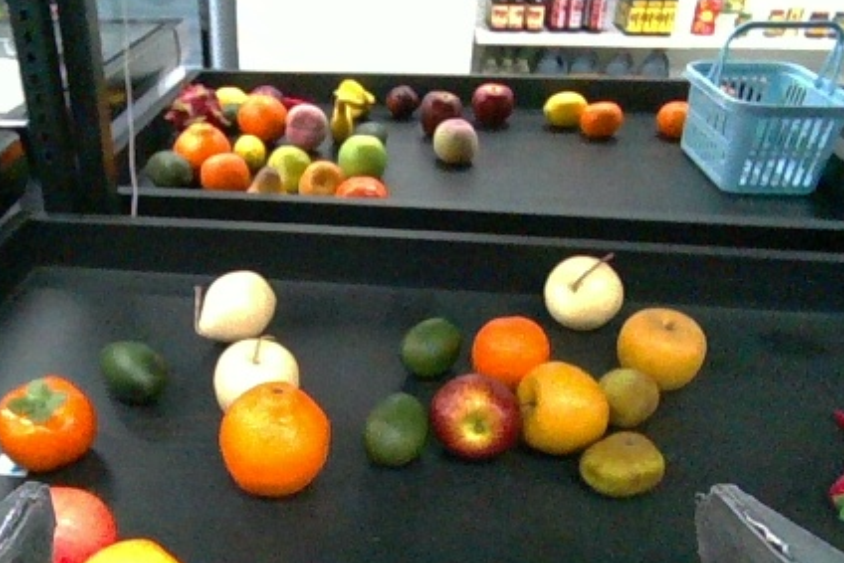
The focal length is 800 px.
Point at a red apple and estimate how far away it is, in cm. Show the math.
Location: (474, 414)
Endpoints: (430, 416), (520, 416)
Span in the image = 520 - 430 = 90 px
Physical span ≈ 8.2 cm
Distance from the camera = focal length * physical span / span in the image = 800 * 8.2 / 90 = 72.9 cm
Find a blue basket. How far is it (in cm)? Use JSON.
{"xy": [767, 118], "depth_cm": 145.9}
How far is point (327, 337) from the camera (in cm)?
95.9
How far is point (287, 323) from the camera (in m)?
0.988
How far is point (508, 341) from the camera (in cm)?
82.0
